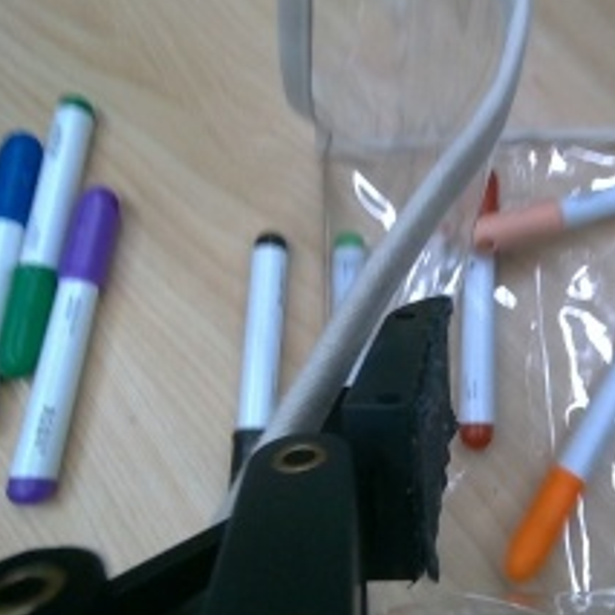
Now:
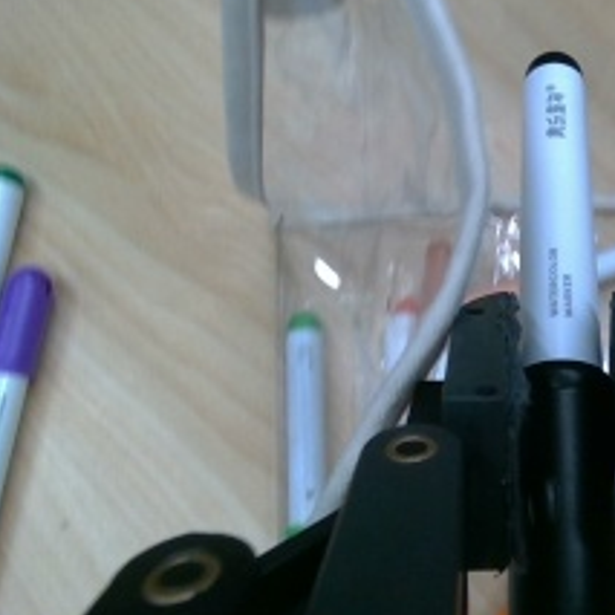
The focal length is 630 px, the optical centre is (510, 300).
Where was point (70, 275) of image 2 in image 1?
[134, 197]
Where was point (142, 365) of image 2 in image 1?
[200, 279]
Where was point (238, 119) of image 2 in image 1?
[289, 21]
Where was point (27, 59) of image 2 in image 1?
[94, 0]
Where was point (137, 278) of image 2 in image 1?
[195, 200]
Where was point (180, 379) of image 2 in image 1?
[234, 293]
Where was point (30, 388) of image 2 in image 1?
[100, 296]
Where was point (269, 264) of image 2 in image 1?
[317, 189]
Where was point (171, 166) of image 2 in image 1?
[226, 98]
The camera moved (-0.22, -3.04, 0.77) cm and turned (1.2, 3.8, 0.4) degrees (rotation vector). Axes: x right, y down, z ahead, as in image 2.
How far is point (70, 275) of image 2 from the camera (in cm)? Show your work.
In image 1: (134, 197)
Lens distortion: small
Without the rotation = (134, 197) rotated by (-1.2, -3.8, -0.4) degrees = (76, 209)
Shift in y = 209 - 275 = -66 px
Pixels from centre = 209 - 300 = -91 px
Depth = (focal length * move down - pixels from centre * move ahead) / shift = (630 * (-3.04) - (-91) * 0.77) / (-66) = (-1915.2 - (-70.07)) / (-66) = -1845.13 / (-66) = 28.0 cm
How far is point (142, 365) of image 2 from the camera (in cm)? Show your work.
In image 1: (200, 279)
Lens distortion: small
Without the rotation = (200, 279) rotated by (-1.2, -3.8, -0.4) degrees = (146, 294)
Shift in y = 294 - 365 = -71 px
Pixels from centre = 294 - 300 = -6 px
Depth = (focal length * move down - pixels from centre * move ahead) / shift = (630 * (-3.04) - (-6) * 0.77) / (-71) = (-1915.2 - (-4.62)) / (-71) = -1910.58 / (-71) = 26.9 cm
